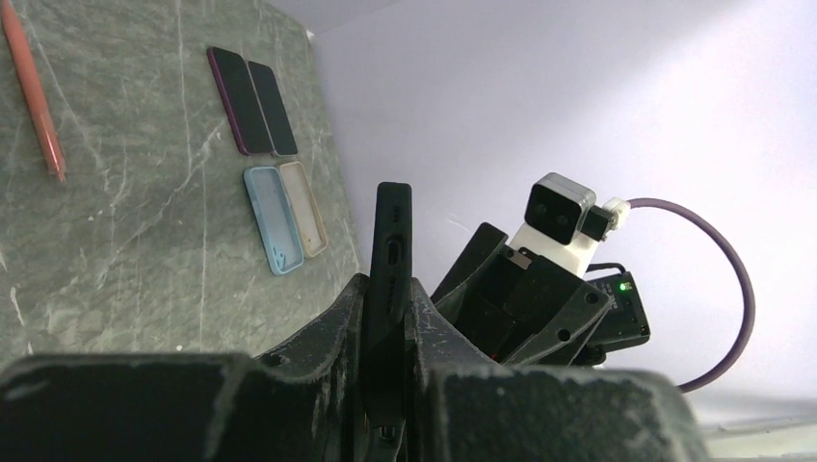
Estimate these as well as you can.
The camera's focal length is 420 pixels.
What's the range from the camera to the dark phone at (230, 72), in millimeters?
565 mm.

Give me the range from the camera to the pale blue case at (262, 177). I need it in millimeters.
589 mm.

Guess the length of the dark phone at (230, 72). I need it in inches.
5.8 in.

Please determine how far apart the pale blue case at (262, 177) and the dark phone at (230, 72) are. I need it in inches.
5.8 in.

